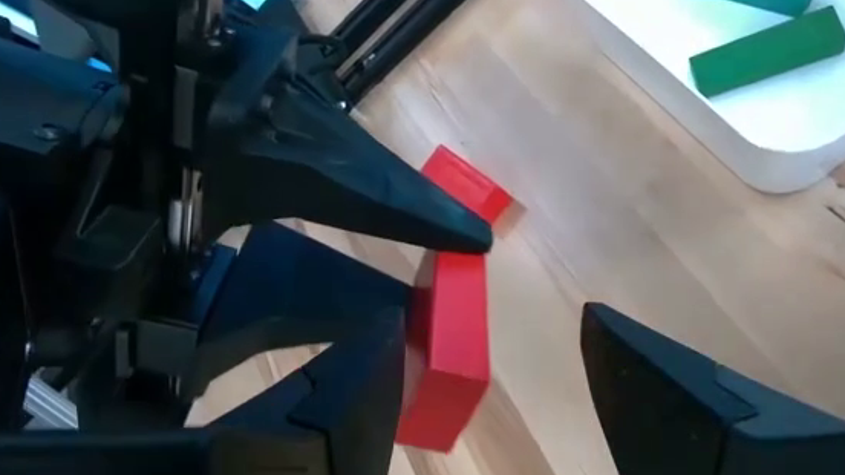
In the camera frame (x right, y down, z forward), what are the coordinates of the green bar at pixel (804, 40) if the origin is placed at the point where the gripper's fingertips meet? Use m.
[0.189, -0.131, 0.167]
